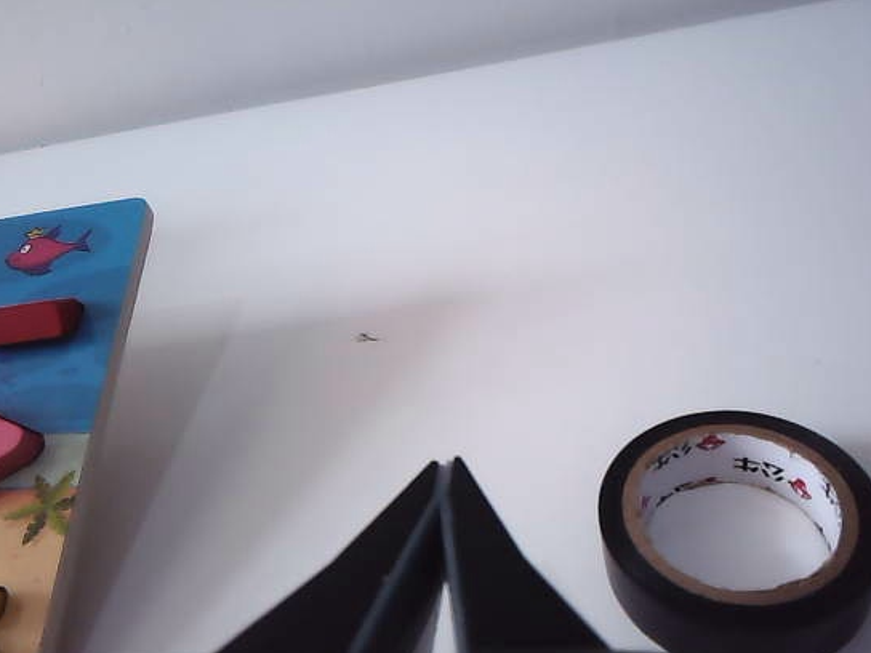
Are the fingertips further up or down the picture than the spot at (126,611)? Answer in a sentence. The fingertips are further up in the picture.
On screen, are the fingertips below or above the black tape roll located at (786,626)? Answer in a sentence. The fingertips appear above the black tape roll located at (786,626) in the image.
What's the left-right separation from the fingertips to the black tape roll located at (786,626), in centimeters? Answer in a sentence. The side-to-side move that centers the gripper on the black tape roll located at (786,626) is 6.7 cm right.
